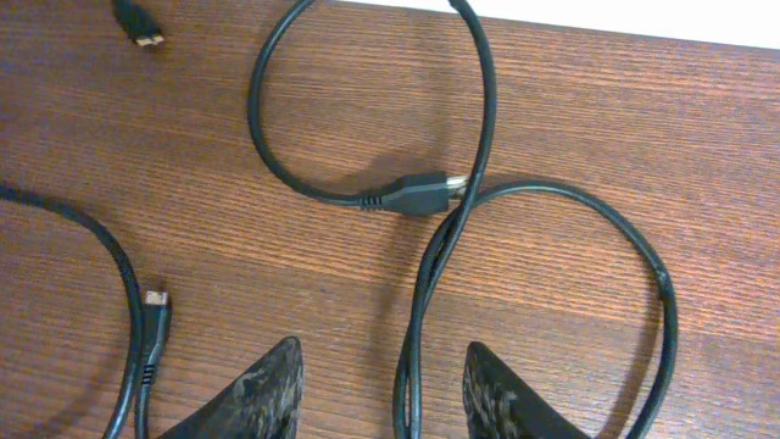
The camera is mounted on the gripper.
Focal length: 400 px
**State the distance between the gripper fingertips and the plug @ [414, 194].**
0.104 m away.

